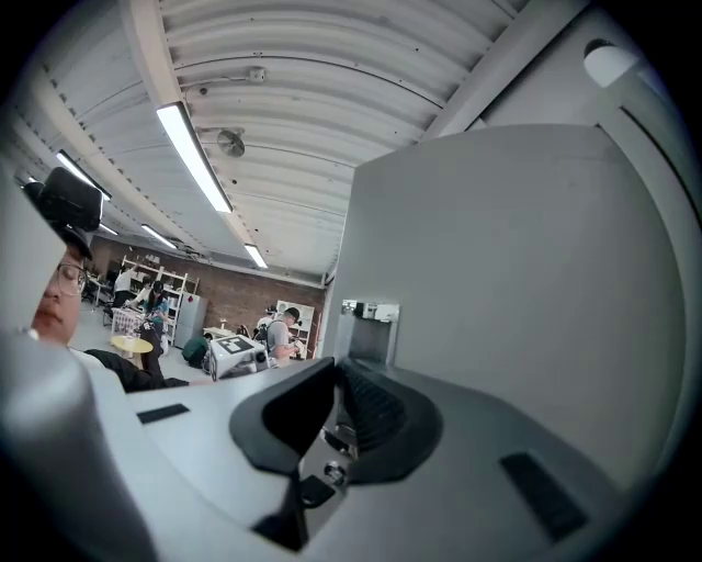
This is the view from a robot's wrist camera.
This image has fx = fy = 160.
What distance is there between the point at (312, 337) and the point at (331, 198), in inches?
Around 151.1 inches, point to point.
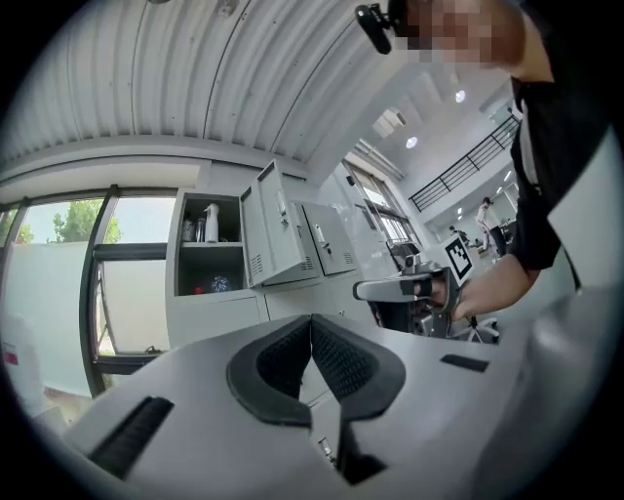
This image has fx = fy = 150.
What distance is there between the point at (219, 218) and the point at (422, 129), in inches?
Around 273.5 inches, point to point.
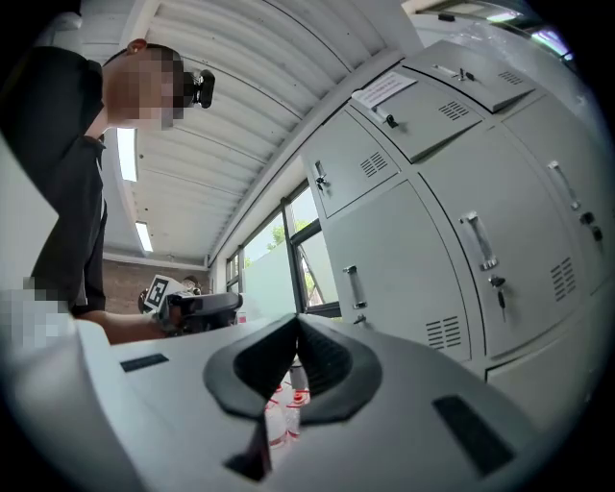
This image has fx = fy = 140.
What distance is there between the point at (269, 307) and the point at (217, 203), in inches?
Around 76.0 inches, point to point.
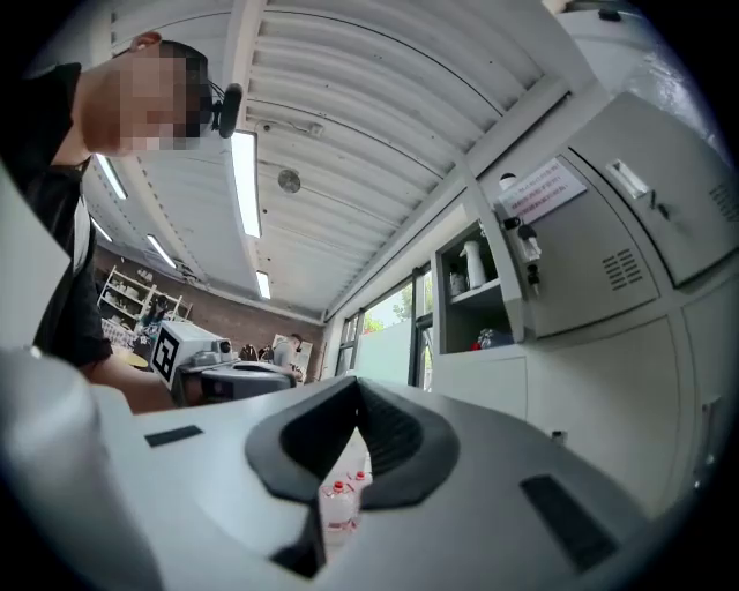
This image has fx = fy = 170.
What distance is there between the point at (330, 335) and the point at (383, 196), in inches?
Around 135.4 inches, point to point.
